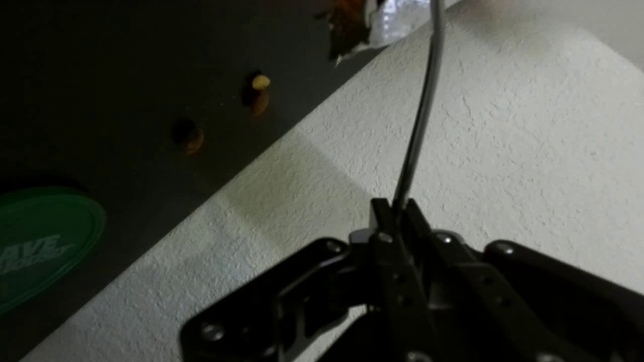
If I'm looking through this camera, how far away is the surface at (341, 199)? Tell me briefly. Roughly 32 centimeters from the viewpoint.
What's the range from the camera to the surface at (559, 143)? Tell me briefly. About 36 centimeters.
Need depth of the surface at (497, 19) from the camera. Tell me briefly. Around 40 centimeters.
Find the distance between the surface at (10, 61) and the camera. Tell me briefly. 11 centimeters.
